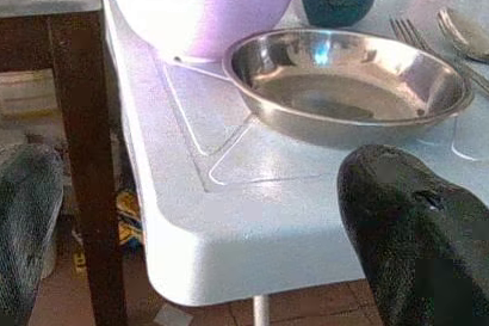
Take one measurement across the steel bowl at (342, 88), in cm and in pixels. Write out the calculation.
Real span ≈ 12.6 cm
Endpoints: (229, 78), (470, 101)
Apparent span = √((470 - 229)² + (101 - 78)²) = 242 px
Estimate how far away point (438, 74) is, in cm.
29.8
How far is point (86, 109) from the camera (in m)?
0.645
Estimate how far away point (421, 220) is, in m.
0.071
